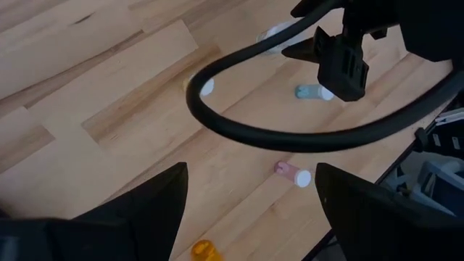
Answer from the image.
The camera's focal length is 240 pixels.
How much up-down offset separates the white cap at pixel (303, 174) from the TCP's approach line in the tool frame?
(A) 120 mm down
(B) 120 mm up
A

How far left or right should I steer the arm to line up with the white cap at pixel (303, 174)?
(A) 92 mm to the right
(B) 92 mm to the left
A

